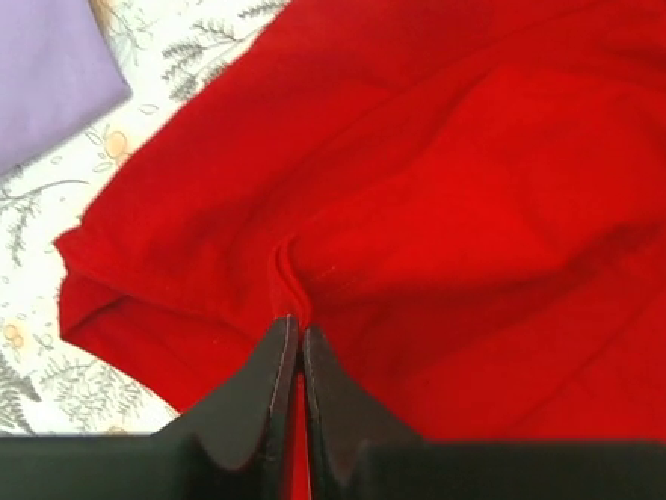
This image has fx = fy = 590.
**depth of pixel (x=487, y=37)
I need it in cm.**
22.0 cm

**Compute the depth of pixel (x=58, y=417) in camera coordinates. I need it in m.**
0.294 m

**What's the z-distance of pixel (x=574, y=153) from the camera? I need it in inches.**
7.6 in

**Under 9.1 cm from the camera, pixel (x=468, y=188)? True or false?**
false

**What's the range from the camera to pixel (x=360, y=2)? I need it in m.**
0.231 m

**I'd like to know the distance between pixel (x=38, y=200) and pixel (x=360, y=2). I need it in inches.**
7.2 in

